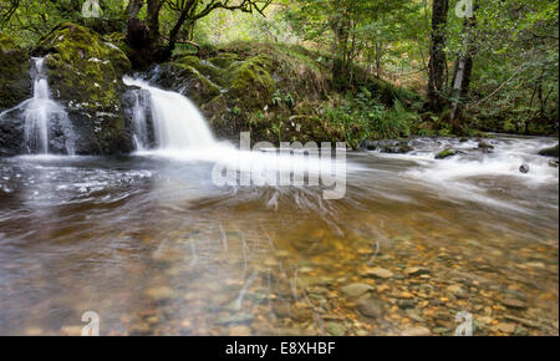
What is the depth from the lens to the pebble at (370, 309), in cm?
132.2
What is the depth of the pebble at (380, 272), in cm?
160.5
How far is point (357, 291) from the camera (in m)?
1.46
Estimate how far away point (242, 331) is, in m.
1.19
